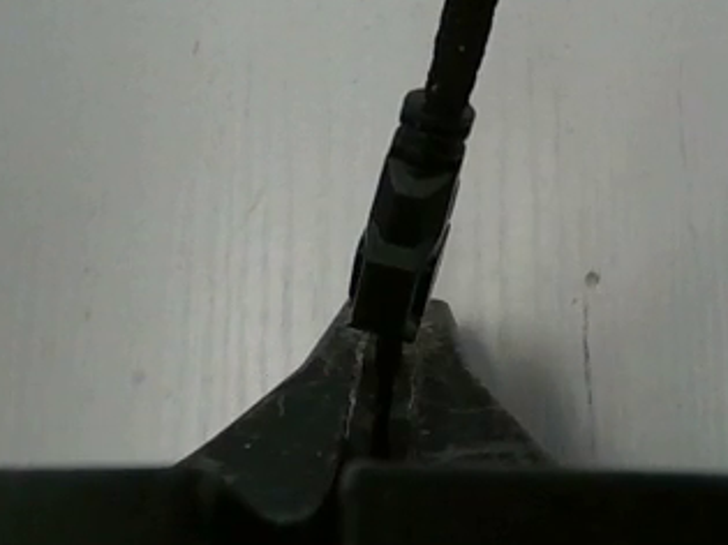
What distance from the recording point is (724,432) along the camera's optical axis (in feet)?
0.438

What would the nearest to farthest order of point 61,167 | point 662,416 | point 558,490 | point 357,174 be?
point 558,490 → point 662,416 → point 357,174 → point 61,167

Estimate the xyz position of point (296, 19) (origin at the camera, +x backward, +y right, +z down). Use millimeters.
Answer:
(-176, -13, -50)

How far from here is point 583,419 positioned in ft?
0.462

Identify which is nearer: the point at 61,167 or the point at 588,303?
the point at 588,303

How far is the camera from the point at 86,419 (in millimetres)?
169

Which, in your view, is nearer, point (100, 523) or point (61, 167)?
point (100, 523)

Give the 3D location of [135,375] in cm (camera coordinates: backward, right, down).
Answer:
(-16.8, -4.1, 1.8)

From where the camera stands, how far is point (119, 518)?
0.117 ft

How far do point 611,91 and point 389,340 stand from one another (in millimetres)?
64

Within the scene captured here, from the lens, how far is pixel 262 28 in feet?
0.586

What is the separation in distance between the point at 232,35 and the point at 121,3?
1.13 inches

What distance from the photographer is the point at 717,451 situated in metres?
0.133

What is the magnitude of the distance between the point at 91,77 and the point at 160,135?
23 millimetres

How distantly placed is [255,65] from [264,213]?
31mm

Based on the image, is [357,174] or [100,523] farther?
[357,174]

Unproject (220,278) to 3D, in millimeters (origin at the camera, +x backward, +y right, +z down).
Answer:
(-168, -26, 1)

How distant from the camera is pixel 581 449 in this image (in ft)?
0.459

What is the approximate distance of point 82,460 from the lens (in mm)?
167

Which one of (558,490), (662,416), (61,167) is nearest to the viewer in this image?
(558,490)

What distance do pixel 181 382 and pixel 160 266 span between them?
2.2 cm

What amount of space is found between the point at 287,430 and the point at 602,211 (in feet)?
0.253

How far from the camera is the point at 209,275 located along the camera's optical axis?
0.168 m
